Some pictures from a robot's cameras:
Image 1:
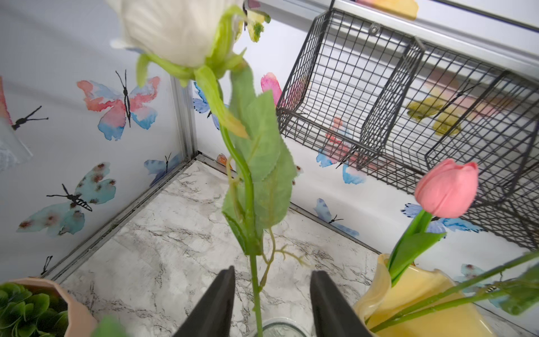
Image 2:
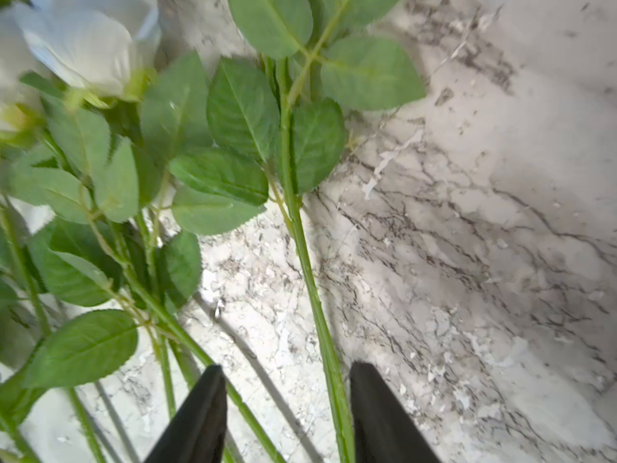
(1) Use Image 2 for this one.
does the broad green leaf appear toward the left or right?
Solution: left
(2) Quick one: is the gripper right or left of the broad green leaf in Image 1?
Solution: left
